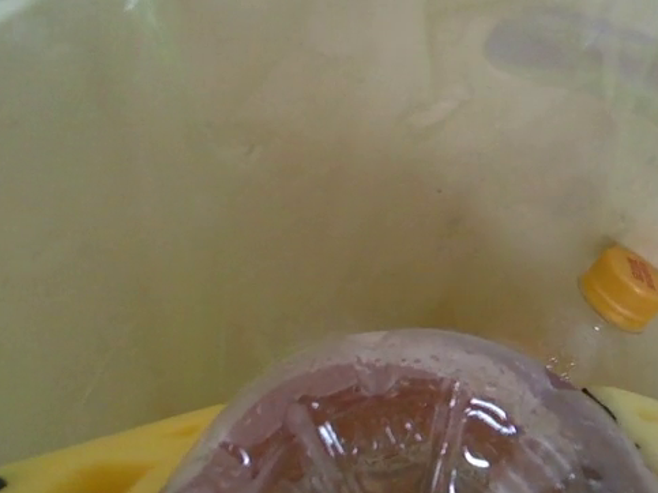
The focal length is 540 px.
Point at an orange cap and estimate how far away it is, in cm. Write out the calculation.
Location: (623, 286)
Edges: (595, 263), (655, 315)
Span in pixels = sqrt((655 - 595)^2 + (315 - 263)^2) = 79 px
Real span ≈ 3.0 cm
Distance from the camera = focal length * real span / span in pixels = 540 * 3.0 / 79 = 20.5 cm
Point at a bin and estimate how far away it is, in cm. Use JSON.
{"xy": [278, 123], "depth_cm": 13.7}
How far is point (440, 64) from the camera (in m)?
0.16
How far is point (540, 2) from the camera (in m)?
0.14
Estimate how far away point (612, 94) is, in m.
0.17
